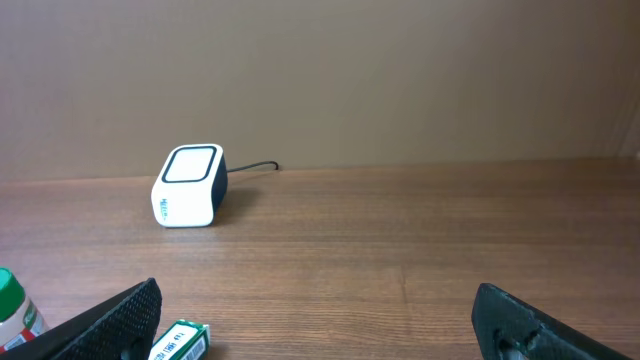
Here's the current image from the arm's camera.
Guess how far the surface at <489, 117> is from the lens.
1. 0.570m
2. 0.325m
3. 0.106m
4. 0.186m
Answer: 1
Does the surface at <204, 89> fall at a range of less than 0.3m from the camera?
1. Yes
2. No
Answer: 2
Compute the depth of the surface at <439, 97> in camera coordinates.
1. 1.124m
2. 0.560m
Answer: 2
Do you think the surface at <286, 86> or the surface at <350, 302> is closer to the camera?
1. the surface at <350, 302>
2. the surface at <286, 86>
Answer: 1
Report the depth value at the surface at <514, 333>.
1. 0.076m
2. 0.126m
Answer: 1
